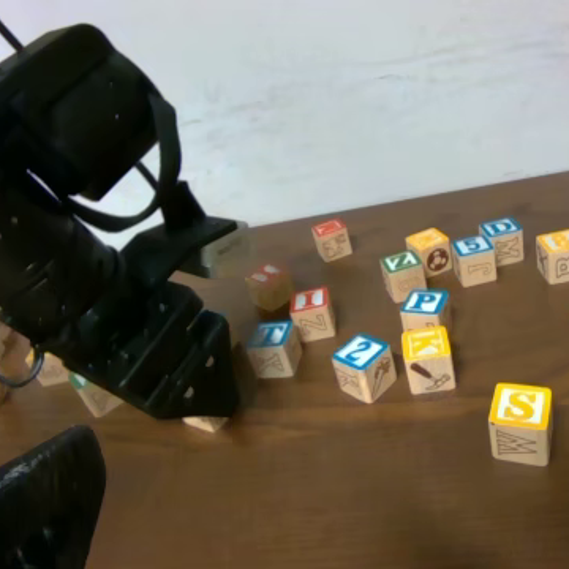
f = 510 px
If the photo is trimmed a little at a time from the bottom, which of the block at column 522, row 402 or the red-faced cube at column 312, row 313 gets cut off first?
A. the red-faced cube B. the block

B

After rotating the image 180 degrees, is the block at column 522, row 402 on the right or left of the red-faced cube at column 312, row 313?
A. left B. right

A

If the red-faced cube at column 312, row 313 were spun around to face directly away from the block at column 522, row 402, which side of the picture would it be facing, left or right?
A. left B. right

A

If you rotated this photo by 180 degrees, would the red-faced cube at column 312, row 313 be the lower of the two, compared with the block at column 522, row 402?
A. no B. yes

B

When rendering a z-buffer whose values increase with distance from the camera, which has the larger value, the red-faced cube at column 312, row 313 or the block at column 522, row 402?
A. the block B. the red-faced cube

B

